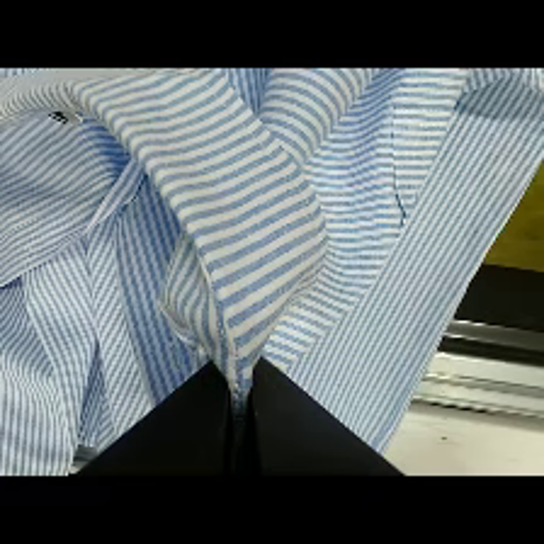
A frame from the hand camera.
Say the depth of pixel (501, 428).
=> 43.0 cm.
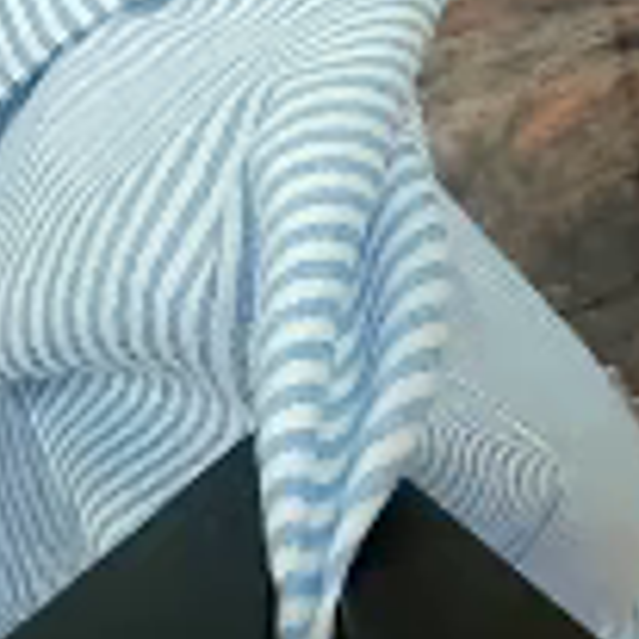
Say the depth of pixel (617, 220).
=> 60.3 cm.
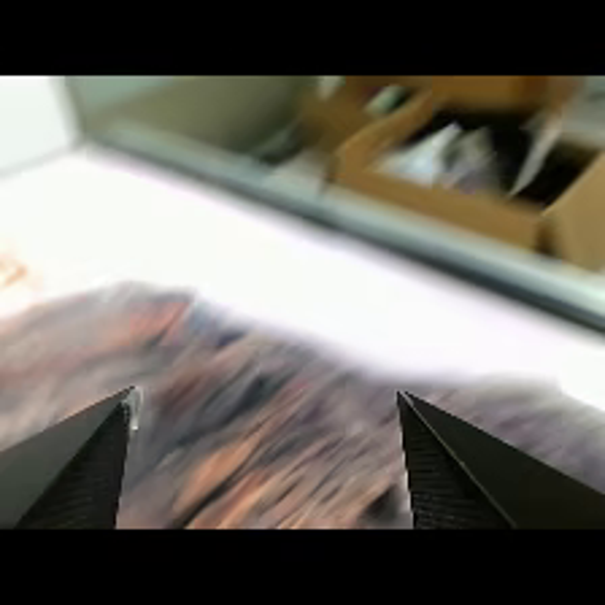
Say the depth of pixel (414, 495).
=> 17.4 cm.
